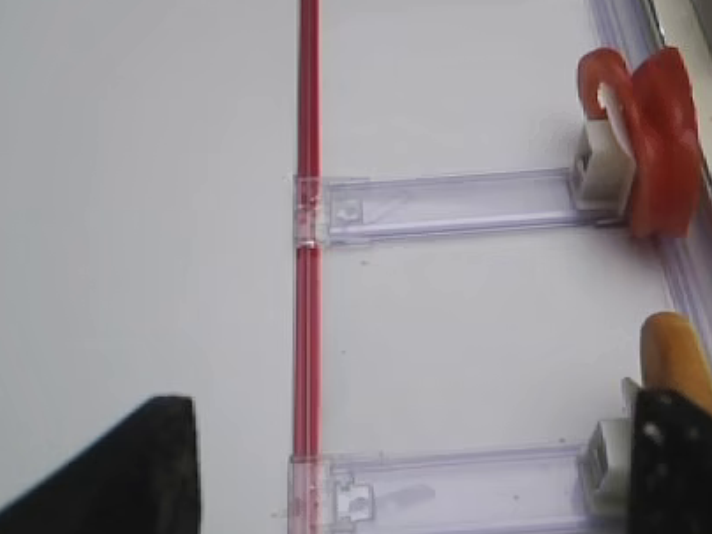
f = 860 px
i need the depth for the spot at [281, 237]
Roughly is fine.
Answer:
The camera is 41 cm from the spot at [281, 237].
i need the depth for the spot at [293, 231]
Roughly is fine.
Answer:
The camera is 41 cm from the spot at [293, 231].
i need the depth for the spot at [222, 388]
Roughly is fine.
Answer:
The camera is 37 cm from the spot at [222, 388].
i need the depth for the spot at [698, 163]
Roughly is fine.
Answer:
The camera is 34 cm from the spot at [698, 163].
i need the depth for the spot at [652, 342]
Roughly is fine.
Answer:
The camera is 28 cm from the spot at [652, 342].
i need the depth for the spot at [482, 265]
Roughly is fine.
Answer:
The camera is 39 cm from the spot at [482, 265].
